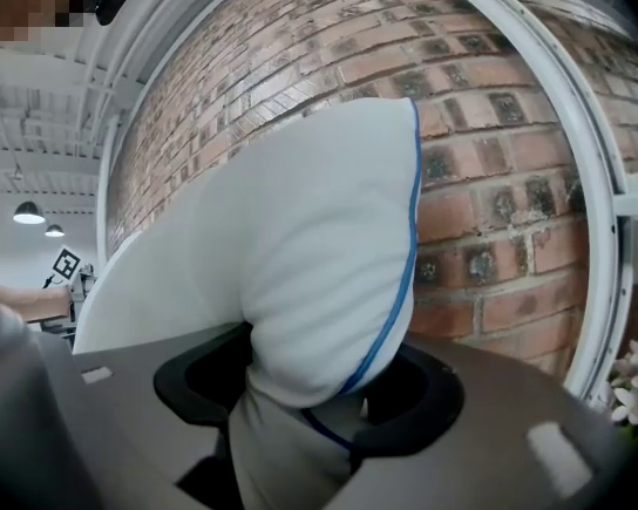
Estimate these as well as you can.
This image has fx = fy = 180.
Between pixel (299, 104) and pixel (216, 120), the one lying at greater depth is pixel (216, 120).
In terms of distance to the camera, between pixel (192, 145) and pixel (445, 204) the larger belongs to pixel (192, 145).
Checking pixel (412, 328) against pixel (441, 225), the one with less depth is pixel (441, 225).
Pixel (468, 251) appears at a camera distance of 17 centimetres.
